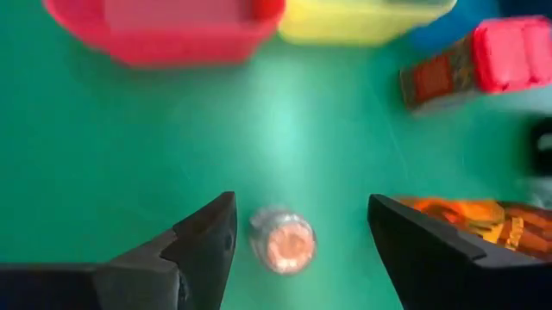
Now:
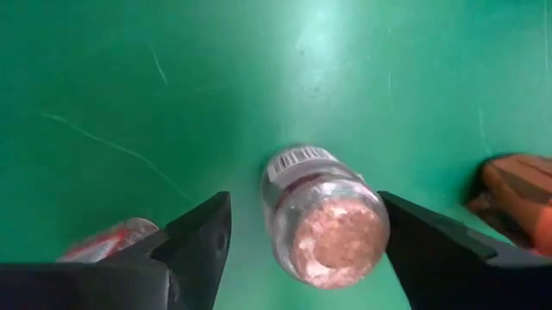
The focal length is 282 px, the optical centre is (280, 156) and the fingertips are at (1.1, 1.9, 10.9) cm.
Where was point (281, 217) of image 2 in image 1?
[261, 240]
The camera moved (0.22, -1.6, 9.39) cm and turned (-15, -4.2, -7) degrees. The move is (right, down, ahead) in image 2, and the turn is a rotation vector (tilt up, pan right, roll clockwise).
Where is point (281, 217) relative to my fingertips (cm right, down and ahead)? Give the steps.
Same point in image 1: (261, 240)
Lens distortion: small
Without the rotation = (261, 240) rotated by (15, 4.2, 7) degrees = (277, 162)
Disparity in y = 162 - 217 = -55 px
Pixels from centre = 162 - 156 = 6 px
Depth = (focal length · move down - pixels from centre · move ahead) / disparity = (282 · (-1.6) - 6 · 9.39) / (-55) = (-451.2 - 56.34) / (-55) = -507.54 / (-55) = 9.2 cm
Right of the camera = (x - centre x) · depth / focal length = (281 - 280) · 9.2 / 282 = 0.0 cm
Down from the camera = (y - centre y) · depth / focal length = (217 - 156) · 9.2 / 282 = 2.0 cm
Offset = (right, down, depth) - fingertips = (0.0, 2.0, 9.2) - (1.1, 1.9, 10.9) = (-1.1, 0.1, -1.7) cm
Between the fingers? yes
